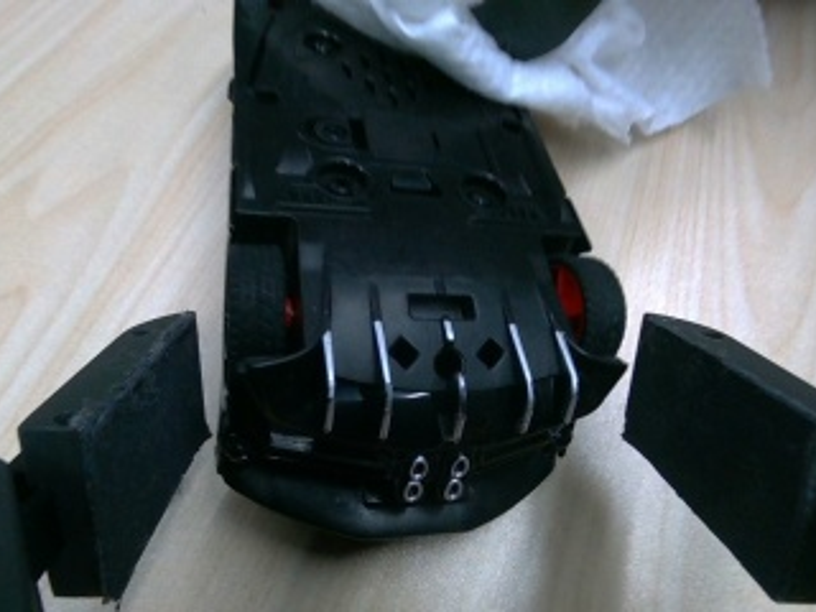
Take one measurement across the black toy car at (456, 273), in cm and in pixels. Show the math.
Physical span ≈ 5.8 cm
Edge pixels: (227, 266), (615, 278)
Span in pixels = √((615 - 227)² + (278 - 266)²) = 388 px
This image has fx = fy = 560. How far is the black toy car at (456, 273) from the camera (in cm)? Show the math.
Distance = focal length × physical span / span in pixels = 560 × 5.8 / 388 = 8.4 cm
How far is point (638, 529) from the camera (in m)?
0.105
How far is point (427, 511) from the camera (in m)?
0.083
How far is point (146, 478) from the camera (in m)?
0.072
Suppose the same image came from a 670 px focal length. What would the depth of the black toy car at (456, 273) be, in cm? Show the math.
Distance = focal length × physical span / span in pixels = 670 × 5.8 / 388 = 10.0 cm
